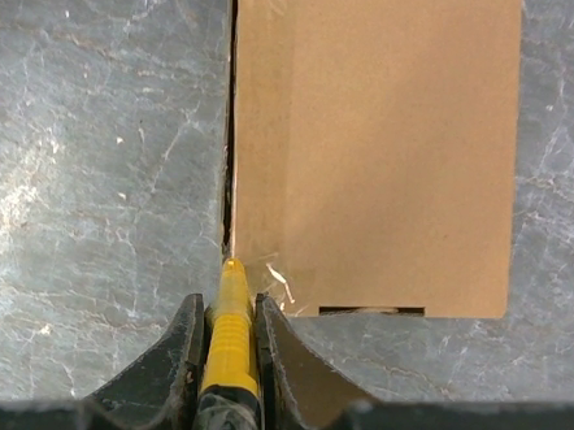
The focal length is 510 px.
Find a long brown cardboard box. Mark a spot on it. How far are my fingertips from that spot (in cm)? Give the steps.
Where the fingertips would meet: at (230, 308), depth ≈ 14.9 cm
Long brown cardboard box: at (377, 51), depth ≈ 21.4 cm
Forward = object depth - fingertip depth = 21.4 - 14.9 = 6.5 cm
Right of the fingertips ≈ 6.1 cm
Down from the fingertips ≈ -10.1 cm
Total distance = √(forward² + right² + down²) = √(6.5² + 6.1² + (-10.1)²) = 13.5 cm
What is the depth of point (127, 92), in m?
0.24
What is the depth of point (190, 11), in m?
0.24
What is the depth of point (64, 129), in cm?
23.7
